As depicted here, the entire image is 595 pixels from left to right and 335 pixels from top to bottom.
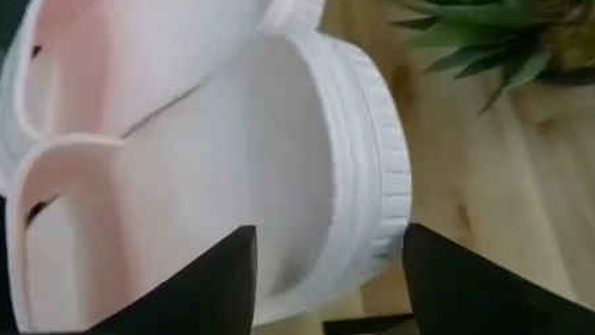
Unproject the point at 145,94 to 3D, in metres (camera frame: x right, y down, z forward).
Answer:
(-0.074, -0.036, 0.211)

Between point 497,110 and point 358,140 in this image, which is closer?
point 358,140

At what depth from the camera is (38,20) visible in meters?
0.21

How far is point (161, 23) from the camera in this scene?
0.21m

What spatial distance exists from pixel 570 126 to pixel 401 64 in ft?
0.40

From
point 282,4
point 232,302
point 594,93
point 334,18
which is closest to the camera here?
point 232,302

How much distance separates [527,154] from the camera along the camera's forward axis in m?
0.27

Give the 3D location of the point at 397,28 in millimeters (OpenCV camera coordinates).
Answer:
(78, -108, 338)

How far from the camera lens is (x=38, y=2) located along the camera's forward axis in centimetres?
21.6

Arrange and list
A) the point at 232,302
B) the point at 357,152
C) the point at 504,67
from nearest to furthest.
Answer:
1. the point at 232,302
2. the point at 357,152
3. the point at 504,67

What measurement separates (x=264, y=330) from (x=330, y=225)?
276 mm

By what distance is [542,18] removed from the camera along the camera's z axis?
0.632ft

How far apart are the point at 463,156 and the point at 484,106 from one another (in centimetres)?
3.6

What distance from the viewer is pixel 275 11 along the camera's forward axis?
0.16 meters

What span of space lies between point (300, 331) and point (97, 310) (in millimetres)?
188

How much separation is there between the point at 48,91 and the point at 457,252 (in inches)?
8.66

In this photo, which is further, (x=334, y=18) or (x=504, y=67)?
(x=334, y=18)

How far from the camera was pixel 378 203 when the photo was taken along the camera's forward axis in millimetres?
110

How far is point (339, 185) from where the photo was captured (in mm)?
107

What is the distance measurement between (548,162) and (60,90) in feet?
0.93

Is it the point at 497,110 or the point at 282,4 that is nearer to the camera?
the point at 282,4

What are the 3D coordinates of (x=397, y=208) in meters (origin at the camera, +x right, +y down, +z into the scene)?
(0.025, 0.010, 0.111)

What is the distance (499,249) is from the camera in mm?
272
